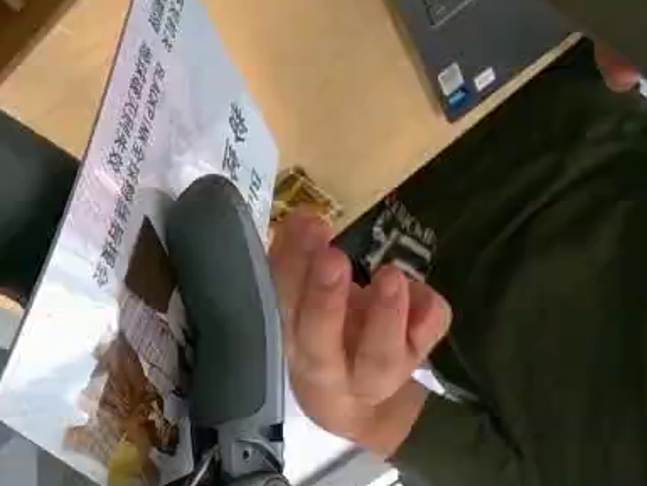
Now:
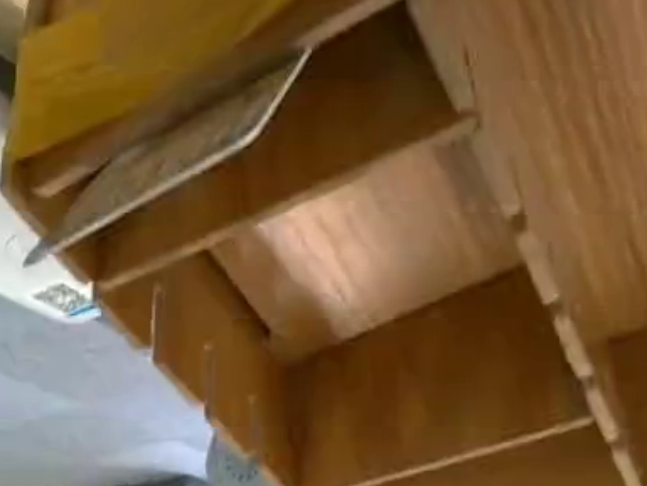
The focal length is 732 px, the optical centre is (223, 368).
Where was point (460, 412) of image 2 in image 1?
out of view
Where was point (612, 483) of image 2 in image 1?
[12, 19]
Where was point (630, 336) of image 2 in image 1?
out of view
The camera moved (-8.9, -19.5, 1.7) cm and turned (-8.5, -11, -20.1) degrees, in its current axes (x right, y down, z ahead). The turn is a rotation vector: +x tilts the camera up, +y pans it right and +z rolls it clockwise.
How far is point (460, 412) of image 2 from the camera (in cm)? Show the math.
In image 1: out of view, so can't triangulate
Depth by eye ≈ 21.1 cm
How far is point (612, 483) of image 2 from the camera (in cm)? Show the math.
In image 1: (12, 19)
Lens distortion: small
Without the rotation = (12, 19) rotated by (8.5, 11, 20.1) degrees = (303, -146)
Disparity in y = -146 − 483 = -629 px
Pixels from centre = -146 − 368 = -514 px
Depth = (focal length × move down − pixels from centre × move ahead) ÷ disparity = (732 × (-19.5) − (-514) × 1.7) ÷ (-629) = (-14274 − (-873.8)) ÷ (-629) = -13400.2 ÷ (-629) = 21.3 cm
